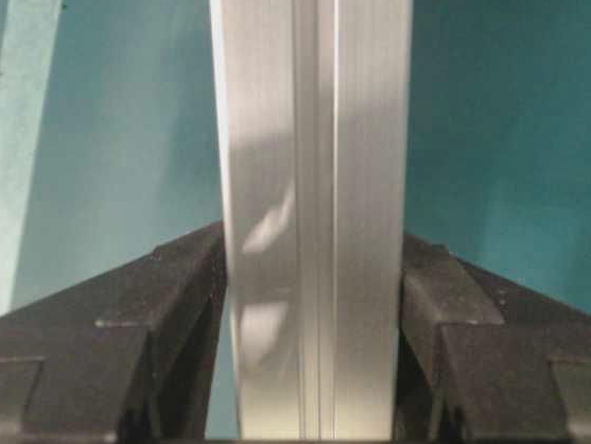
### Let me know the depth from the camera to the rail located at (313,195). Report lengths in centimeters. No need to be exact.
12 cm or so.

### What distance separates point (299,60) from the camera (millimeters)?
I'd estimate 107 mm.

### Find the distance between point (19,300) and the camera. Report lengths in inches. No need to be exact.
Around 7 in.

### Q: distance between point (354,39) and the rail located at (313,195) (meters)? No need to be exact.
Close to 0.03 m.

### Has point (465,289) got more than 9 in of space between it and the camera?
No

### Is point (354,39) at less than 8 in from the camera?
Yes

